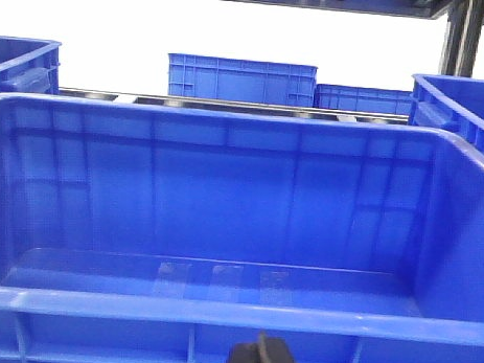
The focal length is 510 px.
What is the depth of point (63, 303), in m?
0.201
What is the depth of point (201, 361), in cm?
21.5
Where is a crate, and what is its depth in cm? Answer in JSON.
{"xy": [194, 75], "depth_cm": 152.8}
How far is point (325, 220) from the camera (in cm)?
52.5
